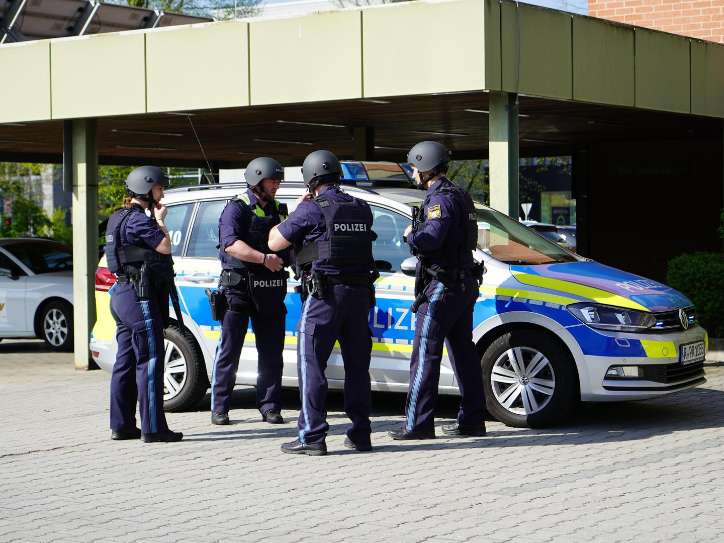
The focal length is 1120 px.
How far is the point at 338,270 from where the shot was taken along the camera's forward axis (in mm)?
7260

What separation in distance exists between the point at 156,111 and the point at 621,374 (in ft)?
20.1

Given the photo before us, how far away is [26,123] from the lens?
13.2 m

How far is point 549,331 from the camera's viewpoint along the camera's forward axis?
809 cm

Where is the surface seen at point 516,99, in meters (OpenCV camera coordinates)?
(1.42, -1.59, 10.35)

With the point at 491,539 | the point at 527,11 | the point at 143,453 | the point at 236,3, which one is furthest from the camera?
the point at 236,3

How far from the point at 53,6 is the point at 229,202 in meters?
11.3

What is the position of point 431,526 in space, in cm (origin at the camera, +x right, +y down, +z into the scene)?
(34, 127, 556)

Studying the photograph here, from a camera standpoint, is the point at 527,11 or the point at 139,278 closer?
the point at 139,278

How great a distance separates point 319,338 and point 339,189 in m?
1.00

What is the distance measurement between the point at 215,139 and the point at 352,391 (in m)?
10.0

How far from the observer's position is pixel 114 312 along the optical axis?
8011mm

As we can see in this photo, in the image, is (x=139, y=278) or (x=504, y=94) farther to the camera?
(x=504, y=94)

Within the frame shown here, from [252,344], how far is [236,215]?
135 centimetres

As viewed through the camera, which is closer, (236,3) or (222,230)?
(222,230)

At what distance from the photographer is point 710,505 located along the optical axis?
593cm

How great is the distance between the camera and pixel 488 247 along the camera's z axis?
28.0ft

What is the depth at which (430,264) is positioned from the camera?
7.67 meters

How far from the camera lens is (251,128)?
14809 millimetres

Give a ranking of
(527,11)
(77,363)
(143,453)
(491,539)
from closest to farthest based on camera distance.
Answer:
(491,539) < (143,453) < (527,11) < (77,363)

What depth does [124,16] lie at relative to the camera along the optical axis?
62.4 ft

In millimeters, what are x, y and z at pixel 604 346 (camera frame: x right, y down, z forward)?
(1705, 529, 7882)

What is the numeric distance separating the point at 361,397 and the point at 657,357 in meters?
2.19
